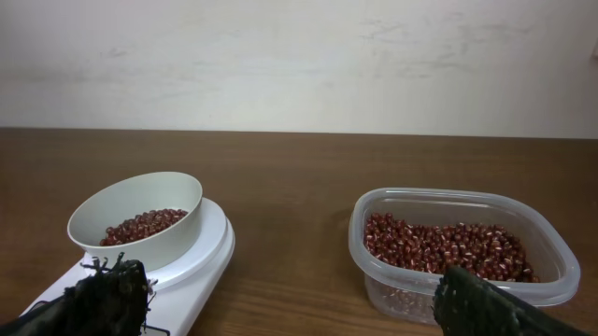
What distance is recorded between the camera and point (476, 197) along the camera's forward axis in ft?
0.936

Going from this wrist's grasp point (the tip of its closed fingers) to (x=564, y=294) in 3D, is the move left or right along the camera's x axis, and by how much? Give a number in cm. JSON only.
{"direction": "right", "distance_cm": 17.6}

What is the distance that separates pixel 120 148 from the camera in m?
0.625

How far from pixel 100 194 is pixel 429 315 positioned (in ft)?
1.088

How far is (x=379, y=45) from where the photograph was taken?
527 millimetres

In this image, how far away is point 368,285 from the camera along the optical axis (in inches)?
10.22

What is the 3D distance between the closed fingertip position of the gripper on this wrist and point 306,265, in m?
0.239

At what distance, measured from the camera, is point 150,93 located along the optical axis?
66.9 centimetres

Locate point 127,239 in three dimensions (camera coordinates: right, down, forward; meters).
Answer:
(-0.165, 0.071, 0.295)

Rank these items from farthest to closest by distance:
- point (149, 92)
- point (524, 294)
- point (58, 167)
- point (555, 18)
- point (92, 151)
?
point (149, 92), point (92, 151), point (58, 167), point (555, 18), point (524, 294)

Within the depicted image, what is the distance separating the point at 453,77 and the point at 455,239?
35.3 centimetres

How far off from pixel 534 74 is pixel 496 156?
0.150m

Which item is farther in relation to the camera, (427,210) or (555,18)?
(555,18)

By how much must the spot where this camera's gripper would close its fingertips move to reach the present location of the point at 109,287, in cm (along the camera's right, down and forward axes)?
(-4.7, -0.4, -1.8)

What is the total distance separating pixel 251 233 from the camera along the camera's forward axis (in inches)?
14.66

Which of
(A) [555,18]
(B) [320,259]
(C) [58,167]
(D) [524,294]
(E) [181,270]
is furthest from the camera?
(C) [58,167]

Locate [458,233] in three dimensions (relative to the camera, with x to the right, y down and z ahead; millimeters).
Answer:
(155, 64, 290)

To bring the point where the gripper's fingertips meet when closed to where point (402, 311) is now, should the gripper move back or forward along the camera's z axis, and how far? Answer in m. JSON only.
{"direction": "forward", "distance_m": 0.155}

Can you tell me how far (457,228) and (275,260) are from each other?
0.189 metres

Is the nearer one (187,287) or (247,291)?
(187,287)

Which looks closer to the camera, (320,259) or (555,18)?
(320,259)

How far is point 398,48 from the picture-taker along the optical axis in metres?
0.522

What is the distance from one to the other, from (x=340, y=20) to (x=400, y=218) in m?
0.374

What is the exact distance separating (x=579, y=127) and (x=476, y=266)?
45.9 cm

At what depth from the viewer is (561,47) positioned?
0.473 meters

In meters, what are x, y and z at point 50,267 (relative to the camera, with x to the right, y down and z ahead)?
(-0.281, 0.115, 0.343)

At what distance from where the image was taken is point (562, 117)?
1.715 feet
